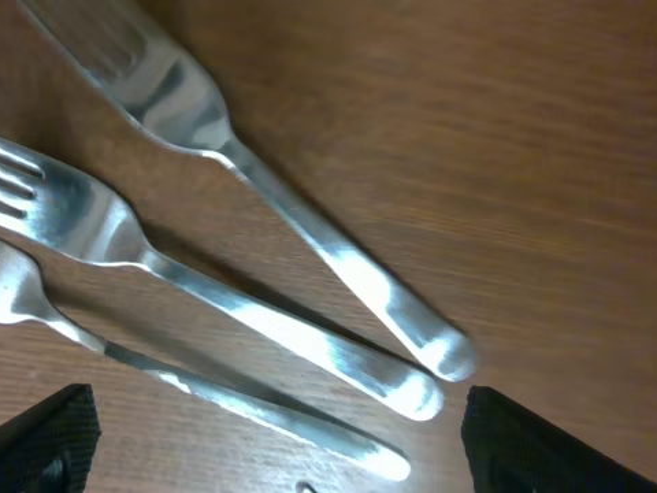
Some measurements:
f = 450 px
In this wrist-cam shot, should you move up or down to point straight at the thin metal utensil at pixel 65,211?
up
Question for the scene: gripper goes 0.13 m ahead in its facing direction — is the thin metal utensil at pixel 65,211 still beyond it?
no
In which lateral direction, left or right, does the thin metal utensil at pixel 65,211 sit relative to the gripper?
left
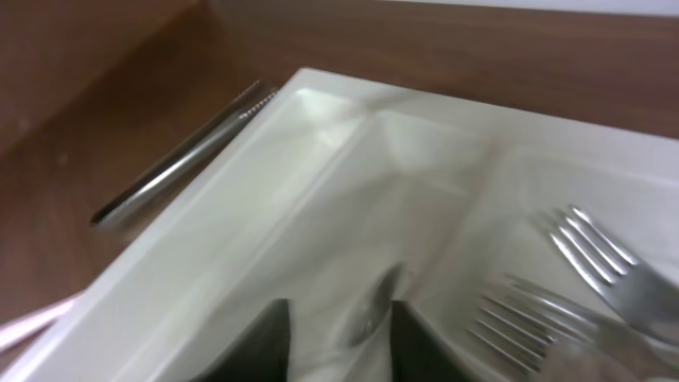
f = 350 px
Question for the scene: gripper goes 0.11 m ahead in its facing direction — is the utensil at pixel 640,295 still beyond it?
no
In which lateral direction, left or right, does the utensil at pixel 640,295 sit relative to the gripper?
right
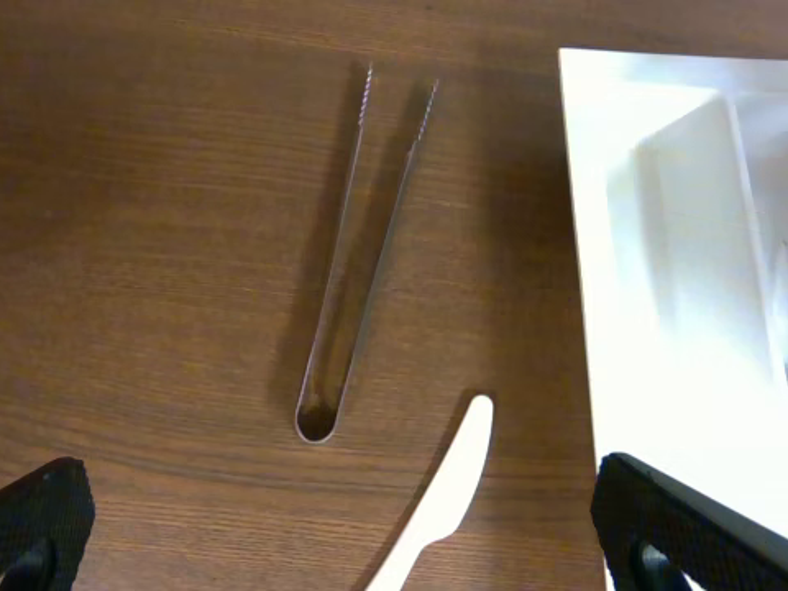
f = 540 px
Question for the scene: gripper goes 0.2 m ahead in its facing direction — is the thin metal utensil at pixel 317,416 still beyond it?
no
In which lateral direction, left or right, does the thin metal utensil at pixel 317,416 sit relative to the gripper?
left
